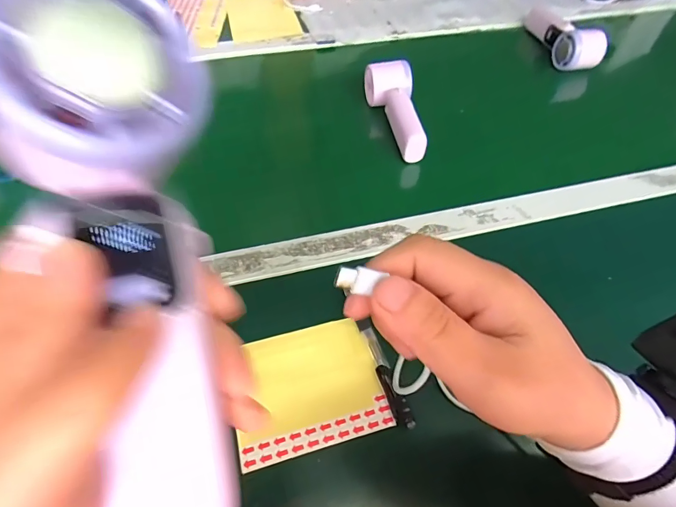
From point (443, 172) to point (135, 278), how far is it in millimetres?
715

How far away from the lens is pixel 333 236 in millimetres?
435

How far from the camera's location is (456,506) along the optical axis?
401mm

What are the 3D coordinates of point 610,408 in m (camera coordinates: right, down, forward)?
(0.115, 0.065, 0.171)

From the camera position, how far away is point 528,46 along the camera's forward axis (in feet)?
2.457

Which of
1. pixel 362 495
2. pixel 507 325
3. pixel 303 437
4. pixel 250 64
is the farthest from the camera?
pixel 250 64

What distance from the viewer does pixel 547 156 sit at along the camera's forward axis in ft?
1.935

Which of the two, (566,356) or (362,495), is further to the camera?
(362,495)

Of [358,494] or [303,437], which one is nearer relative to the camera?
[303,437]

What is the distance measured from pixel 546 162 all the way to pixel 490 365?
543 mm

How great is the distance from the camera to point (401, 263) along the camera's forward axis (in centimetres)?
16.3

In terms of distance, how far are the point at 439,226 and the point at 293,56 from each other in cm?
72.0

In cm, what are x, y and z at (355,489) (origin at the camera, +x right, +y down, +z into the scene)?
(1.9, 25.6, 44.1)

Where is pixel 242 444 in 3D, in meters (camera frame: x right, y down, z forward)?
(-0.073, 0.145, 0.308)

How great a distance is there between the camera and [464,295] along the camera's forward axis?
0.516 ft

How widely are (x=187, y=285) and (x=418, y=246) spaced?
88 mm

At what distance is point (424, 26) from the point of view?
0.734 meters

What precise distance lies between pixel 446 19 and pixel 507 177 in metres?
0.326

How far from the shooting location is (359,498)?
439mm

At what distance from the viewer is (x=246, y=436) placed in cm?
31.1

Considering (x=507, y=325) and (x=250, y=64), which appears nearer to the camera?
(x=507, y=325)

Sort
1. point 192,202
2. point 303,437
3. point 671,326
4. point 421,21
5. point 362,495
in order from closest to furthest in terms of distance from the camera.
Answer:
point 671,326
point 303,437
point 362,495
point 421,21
point 192,202
